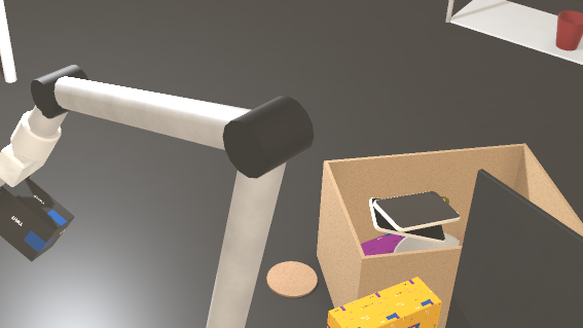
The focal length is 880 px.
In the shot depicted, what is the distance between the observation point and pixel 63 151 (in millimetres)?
1925

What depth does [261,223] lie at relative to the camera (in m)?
0.877

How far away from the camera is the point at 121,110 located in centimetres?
102.8

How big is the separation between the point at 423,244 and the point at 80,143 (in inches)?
32.05

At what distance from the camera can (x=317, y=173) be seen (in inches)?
74.71

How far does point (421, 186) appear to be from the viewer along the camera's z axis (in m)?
1.629

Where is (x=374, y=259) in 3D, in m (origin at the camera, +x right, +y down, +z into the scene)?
(0.128, 0.147, 1.358)

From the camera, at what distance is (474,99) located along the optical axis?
2.170 metres

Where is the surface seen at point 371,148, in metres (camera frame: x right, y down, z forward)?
(0.179, -0.034, 1.981)

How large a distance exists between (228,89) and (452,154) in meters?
0.734

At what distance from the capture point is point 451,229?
5.612ft

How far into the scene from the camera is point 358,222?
1.651m

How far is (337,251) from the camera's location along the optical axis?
4.951 ft

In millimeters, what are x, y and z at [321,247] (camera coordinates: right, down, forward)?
(56, 155, 1639)
